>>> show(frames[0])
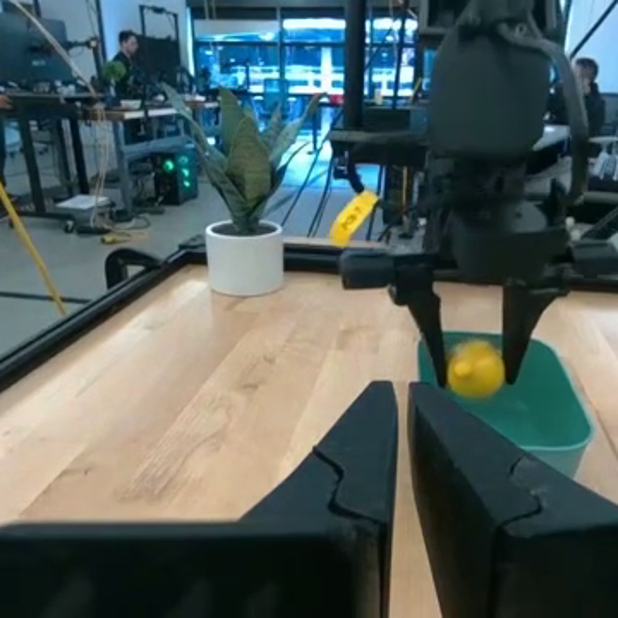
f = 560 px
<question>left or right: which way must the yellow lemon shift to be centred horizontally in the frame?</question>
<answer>Left.</answer>
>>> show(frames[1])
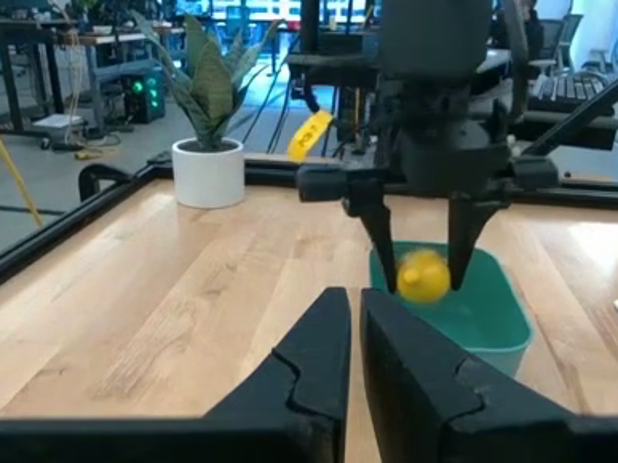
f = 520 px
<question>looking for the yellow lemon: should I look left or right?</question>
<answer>Right.</answer>
